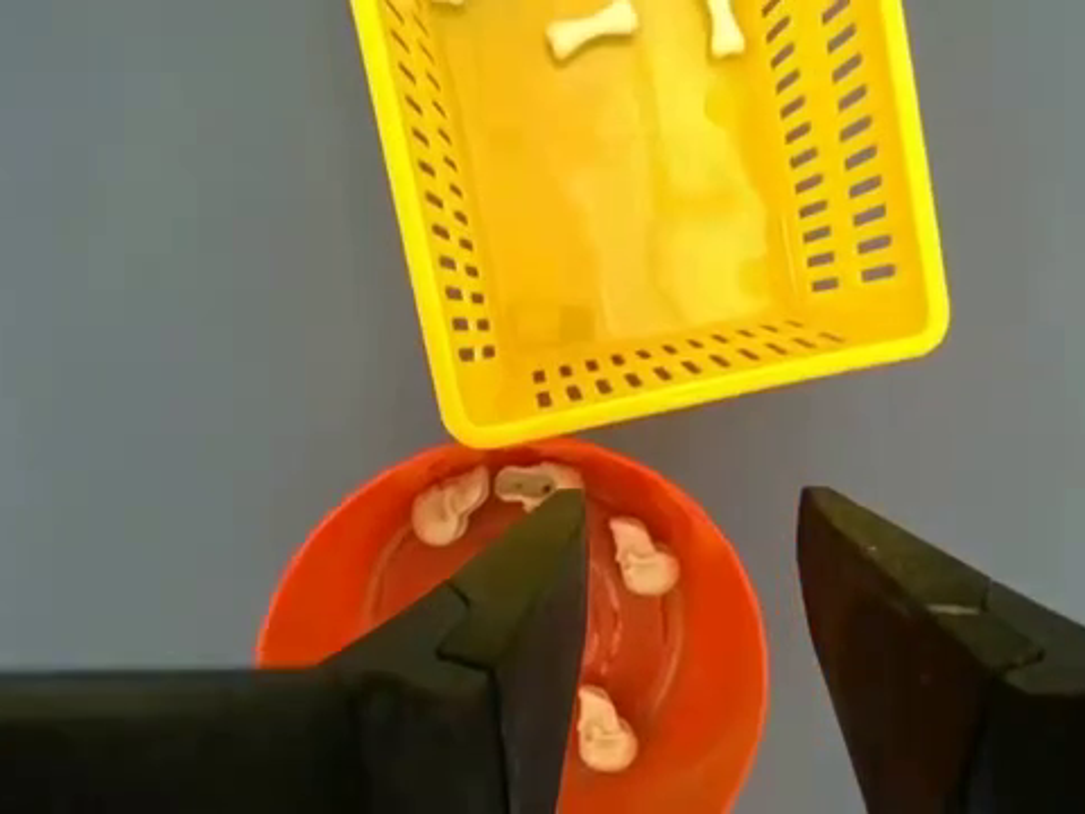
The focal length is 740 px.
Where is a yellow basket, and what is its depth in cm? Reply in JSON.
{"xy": [654, 215], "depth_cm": 20.8}
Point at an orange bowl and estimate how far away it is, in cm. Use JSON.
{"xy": [676, 656], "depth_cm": 20.8}
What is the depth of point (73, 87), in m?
0.194
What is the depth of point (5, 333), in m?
0.195
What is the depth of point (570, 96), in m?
0.204
